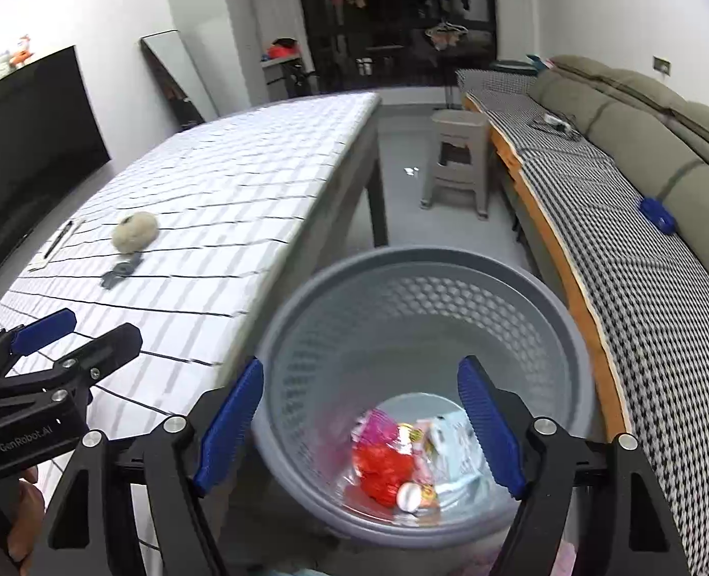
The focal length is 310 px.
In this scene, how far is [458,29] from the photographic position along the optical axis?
2137mm

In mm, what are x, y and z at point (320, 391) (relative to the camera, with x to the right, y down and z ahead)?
(-37, 113, 329)

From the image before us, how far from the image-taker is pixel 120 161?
1426 mm

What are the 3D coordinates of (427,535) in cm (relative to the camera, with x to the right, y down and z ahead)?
(3.9, 13.6, 12.9)

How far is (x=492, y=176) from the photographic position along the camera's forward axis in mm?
1536

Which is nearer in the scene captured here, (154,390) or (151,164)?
(154,390)

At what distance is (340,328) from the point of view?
32.7 centimetres

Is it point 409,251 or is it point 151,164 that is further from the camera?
point 151,164

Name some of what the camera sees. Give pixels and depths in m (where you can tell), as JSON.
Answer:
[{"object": "pale blue packet", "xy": [453, 444], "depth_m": 0.357}, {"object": "pink crumpled wrapper", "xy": [378, 424], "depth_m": 0.400}, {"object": "round grey perforated plastic basket", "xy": [410, 266], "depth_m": 0.314}, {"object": "red crinkled wrapper", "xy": [378, 467], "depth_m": 0.334}, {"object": "small white cap", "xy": [408, 495], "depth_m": 0.324}, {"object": "olive-green sofa", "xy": [675, 154]}]

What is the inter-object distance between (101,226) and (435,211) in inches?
59.61

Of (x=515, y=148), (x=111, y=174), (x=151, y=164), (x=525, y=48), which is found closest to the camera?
(x=151, y=164)

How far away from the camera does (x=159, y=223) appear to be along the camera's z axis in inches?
15.65

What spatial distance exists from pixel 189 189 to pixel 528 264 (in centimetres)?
130.7

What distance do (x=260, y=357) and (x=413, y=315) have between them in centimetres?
18.8

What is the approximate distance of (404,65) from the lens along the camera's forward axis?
285.9cm

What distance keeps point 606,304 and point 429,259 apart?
20.92 inches

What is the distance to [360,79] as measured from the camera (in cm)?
310.5

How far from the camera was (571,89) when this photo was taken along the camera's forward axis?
4.495 ft
